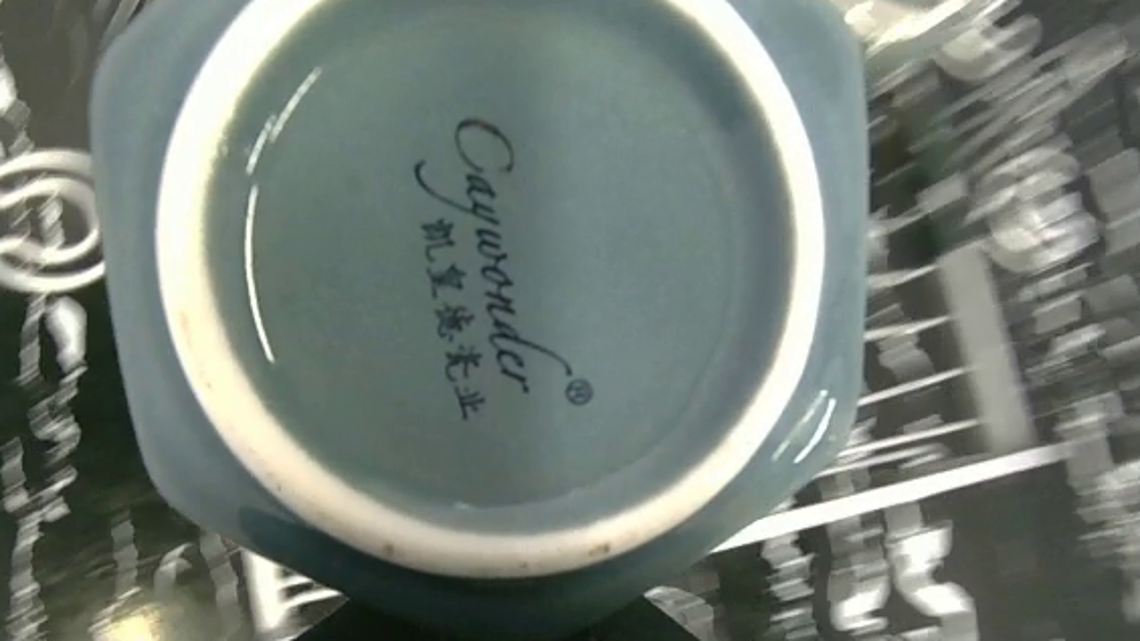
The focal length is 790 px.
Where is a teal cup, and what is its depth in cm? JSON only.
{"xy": [486, 225], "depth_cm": 7.1}
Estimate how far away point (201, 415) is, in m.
0.070
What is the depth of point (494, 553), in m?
0.069
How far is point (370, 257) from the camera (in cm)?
7.1
